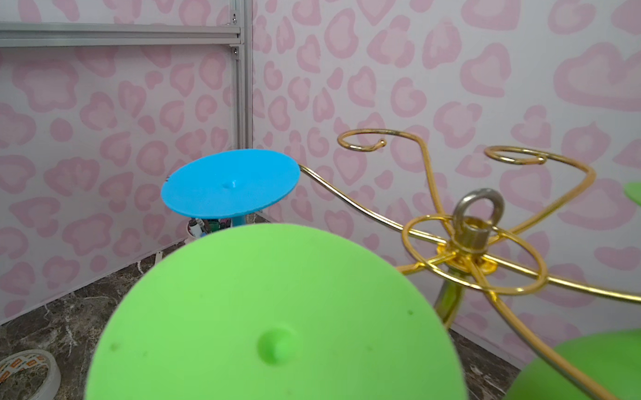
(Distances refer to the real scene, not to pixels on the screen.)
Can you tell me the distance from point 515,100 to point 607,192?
142mm

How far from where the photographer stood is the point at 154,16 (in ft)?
1.727

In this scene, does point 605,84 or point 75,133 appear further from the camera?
point 75,133

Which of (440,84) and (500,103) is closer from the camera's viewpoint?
(500,103)

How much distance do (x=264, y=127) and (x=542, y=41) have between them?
504 mm

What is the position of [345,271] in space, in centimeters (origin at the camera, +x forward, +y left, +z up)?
(8.1, -0.6, -1.7)

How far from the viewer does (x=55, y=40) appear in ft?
1.300

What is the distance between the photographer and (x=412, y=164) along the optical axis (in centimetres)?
55.2

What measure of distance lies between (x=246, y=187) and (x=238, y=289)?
92 mm

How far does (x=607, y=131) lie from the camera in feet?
1.349

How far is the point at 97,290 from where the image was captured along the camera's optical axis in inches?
19.75

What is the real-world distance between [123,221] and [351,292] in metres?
0.674

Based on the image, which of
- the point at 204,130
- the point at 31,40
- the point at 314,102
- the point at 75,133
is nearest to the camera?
the point at 31,40

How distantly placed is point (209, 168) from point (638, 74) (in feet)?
1.504

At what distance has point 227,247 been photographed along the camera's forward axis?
0.272 ft

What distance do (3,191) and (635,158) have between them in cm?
84.9

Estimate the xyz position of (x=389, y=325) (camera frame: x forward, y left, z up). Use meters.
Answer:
(0.071, -0.014, -0.025)

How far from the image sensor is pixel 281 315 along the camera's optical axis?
2.75 inches

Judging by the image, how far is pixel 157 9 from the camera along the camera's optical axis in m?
0.527

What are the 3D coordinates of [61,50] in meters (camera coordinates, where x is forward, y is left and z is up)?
(0.432, 0.409, 0.221)

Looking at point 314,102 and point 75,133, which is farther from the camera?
point 314,102

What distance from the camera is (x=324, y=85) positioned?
1.989 ft

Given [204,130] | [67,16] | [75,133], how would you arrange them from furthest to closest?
[204,130]
[75,133]
[67,16]
